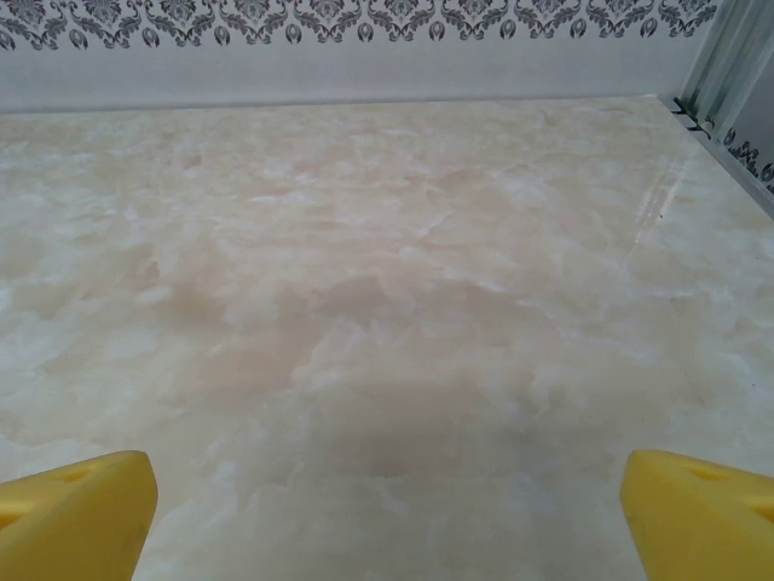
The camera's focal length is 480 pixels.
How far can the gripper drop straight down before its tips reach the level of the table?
3.5 inches.

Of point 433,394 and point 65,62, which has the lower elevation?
Point 433,394.

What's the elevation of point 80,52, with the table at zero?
1.2 inches.

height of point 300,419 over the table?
0.0 inches.

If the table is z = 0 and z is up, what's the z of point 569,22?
1.8 inches.

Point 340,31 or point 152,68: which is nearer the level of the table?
Point 152,68.

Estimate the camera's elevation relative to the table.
7.1 inches.

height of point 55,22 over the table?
2.1 inches.

